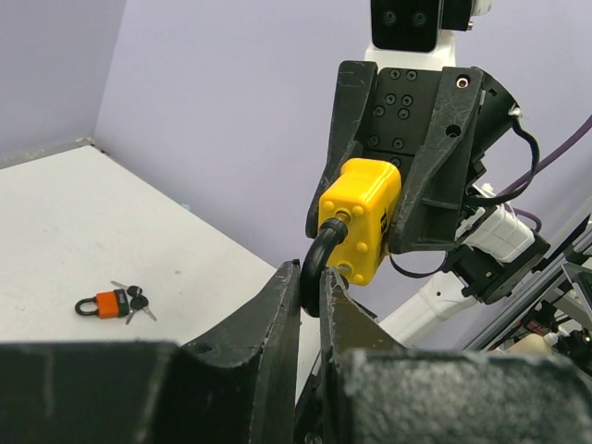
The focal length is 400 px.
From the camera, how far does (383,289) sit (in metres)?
0.931

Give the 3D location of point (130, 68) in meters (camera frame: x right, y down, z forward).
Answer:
(-0.369, -0.344, 0.927)

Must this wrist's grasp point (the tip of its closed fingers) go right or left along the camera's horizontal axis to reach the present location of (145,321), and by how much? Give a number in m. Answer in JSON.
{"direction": "left", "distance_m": 0.254}

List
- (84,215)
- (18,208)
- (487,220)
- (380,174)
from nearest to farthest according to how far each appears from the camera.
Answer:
(380,174) → (487,220) → (18,208) → (84,215)

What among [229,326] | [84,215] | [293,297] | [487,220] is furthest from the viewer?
[84,215]

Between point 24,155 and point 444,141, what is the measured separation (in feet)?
3.077

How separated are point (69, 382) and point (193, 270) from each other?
2.659 ft

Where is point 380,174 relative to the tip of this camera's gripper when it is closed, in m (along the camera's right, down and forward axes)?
(0.030, -0.039, 0.017)

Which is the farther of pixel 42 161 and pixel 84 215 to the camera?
pixel 42 161

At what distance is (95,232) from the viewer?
778 mm

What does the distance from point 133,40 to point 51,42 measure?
0.564 ft

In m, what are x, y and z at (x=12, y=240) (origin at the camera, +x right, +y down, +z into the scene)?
(-0.464, 0.030, 0.686)

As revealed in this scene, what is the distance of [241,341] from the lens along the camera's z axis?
0.258 feet

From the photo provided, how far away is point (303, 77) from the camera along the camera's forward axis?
80.3cm

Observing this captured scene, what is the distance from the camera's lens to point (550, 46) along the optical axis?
0.677 meters

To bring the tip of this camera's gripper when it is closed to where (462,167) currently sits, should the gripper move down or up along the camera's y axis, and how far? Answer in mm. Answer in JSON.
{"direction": "up", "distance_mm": 48}

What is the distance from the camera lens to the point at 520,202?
80.2 cm

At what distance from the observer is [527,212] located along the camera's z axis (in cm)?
80.6

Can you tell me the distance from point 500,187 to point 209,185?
0.651 meters

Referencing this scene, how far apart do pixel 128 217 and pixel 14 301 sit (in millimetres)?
279

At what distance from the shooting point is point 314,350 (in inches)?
2.86

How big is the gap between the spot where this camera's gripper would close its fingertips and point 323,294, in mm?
39

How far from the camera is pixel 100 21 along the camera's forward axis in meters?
0.839

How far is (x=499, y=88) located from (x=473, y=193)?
97mm

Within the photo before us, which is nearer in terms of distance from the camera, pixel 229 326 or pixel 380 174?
pixel 229 326

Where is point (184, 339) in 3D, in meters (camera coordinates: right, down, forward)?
(-0.186, 0.197, 0.685)

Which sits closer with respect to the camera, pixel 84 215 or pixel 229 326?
pixel 229 326
